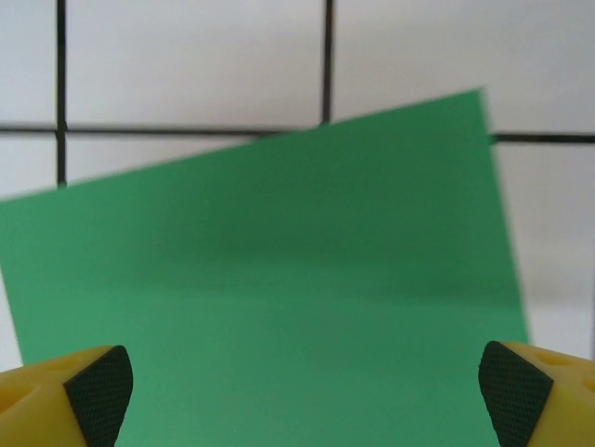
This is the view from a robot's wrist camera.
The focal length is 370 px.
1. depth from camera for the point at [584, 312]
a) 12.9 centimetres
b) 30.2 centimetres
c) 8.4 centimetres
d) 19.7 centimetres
a) 12.9 centimetres
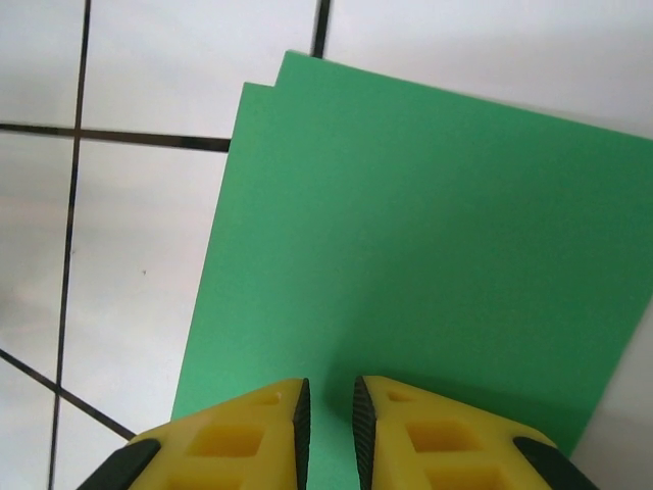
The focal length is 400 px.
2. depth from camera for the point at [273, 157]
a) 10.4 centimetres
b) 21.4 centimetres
a) 10.4 centimetres
